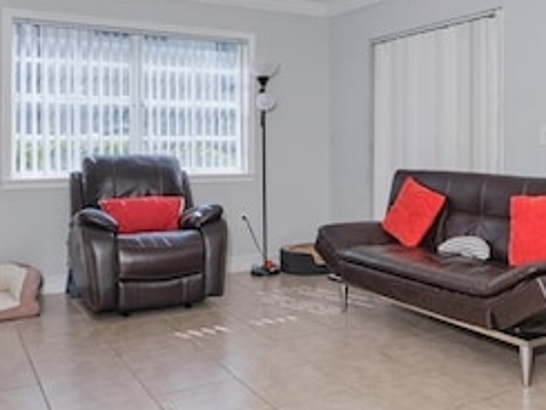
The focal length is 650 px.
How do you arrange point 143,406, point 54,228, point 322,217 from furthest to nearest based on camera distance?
point 322,217
point 54,228
point 143,406

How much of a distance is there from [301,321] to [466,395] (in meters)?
1.42

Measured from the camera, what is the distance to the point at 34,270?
4.67 meters

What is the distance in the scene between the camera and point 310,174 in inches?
242

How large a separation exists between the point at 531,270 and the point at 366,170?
281 cm

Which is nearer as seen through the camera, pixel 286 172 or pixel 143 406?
pixel 143 406

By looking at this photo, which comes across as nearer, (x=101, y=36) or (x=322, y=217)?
(x=101, y=36)

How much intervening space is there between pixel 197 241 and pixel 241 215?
4.63 ft

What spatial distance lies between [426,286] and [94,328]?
6.65ft

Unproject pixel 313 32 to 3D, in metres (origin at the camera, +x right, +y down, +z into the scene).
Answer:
(0.40, -1.65, 6.03)

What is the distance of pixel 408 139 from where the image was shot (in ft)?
16.8

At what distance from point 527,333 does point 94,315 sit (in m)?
2.74

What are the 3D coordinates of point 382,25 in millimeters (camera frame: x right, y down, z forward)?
(939, -1529, 5312)

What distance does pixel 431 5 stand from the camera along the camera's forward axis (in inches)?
186

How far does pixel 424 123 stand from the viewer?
4934 mm

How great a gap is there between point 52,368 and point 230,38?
3.22 metres

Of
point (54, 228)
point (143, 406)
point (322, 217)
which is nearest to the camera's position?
point (143, 406)

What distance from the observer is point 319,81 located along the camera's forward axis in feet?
20.0

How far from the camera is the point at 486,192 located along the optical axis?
160 inches

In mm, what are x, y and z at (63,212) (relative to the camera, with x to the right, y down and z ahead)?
(-1566, 29, 5219)

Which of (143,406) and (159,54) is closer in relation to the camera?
(143,406)

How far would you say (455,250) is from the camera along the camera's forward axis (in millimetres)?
3953

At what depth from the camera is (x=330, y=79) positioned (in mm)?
6113
